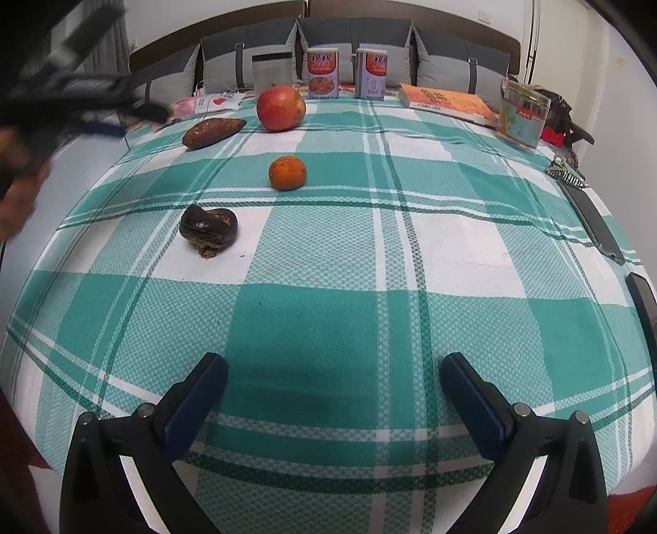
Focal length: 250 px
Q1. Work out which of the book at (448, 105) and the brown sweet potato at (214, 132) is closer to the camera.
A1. the brown sweet potato

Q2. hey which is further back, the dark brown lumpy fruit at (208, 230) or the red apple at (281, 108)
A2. the red apple

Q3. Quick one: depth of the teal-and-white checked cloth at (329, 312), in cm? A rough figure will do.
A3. around 13cm

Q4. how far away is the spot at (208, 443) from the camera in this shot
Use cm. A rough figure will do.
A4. around 9cm

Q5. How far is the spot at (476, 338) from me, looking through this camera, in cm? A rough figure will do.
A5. around 12cm

